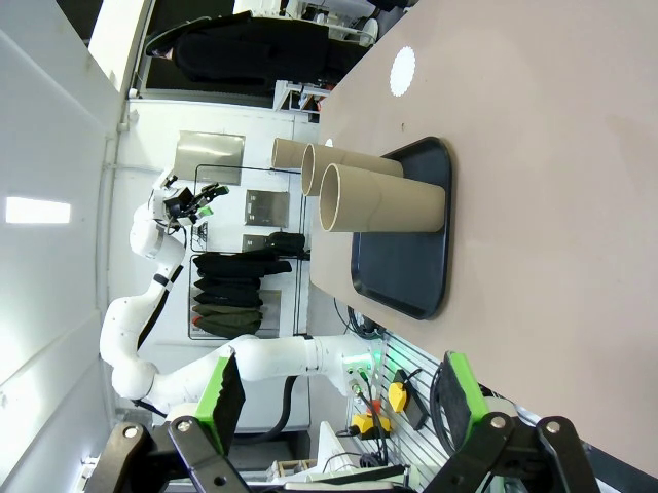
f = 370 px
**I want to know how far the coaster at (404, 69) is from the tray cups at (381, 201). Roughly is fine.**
Roughly 32 cm.

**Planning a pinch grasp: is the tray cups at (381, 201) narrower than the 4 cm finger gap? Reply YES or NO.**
NO

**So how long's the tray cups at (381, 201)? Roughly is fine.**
About 17 cm, I think.

